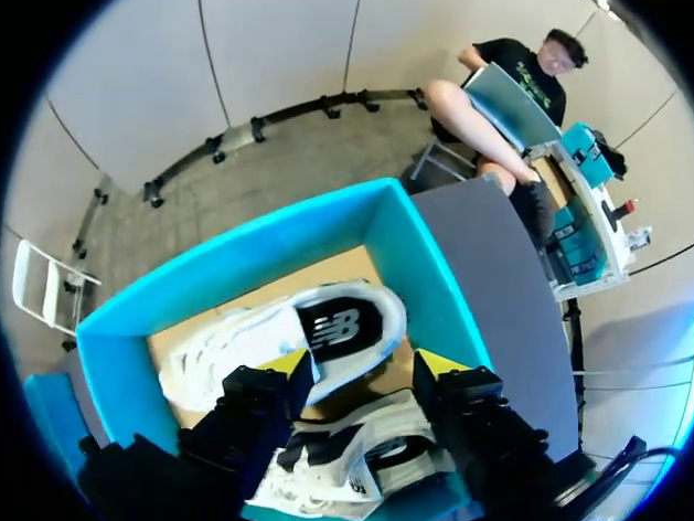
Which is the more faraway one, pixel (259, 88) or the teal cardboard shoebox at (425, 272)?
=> pixel (259, 88)
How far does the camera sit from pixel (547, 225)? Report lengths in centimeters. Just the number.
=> 58.6
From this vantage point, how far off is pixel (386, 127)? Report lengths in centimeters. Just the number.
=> 143.1
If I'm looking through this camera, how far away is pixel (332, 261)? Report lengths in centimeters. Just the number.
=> 29.2
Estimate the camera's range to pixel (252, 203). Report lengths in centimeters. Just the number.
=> 114.9
